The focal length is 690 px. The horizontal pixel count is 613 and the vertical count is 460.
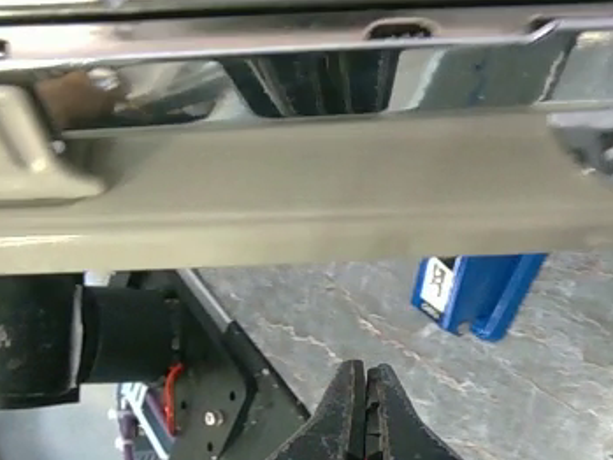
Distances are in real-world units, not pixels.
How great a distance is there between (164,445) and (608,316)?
0.34 metres

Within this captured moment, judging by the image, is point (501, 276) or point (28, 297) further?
point (28, 297)

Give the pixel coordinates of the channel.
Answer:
(345, 7)

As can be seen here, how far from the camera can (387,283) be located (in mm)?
335

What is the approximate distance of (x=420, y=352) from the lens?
0.31 metres

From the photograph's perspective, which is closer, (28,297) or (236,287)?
(28,297)

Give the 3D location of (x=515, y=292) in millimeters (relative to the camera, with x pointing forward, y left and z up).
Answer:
(271, -85, -25)

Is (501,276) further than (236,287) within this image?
No

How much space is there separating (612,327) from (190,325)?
0.28 m

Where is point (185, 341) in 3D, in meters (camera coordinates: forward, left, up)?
(0.455, 0.078, -0.073)

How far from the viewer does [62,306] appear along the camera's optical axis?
395mm

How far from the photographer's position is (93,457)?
565 millimetres

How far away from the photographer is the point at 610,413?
0.784 ft

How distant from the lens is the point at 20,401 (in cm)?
38.4

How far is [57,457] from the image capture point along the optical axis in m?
0.62

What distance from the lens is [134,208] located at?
0.11 metres

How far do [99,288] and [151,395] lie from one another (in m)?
0.10

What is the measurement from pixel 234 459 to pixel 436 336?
0.17 m
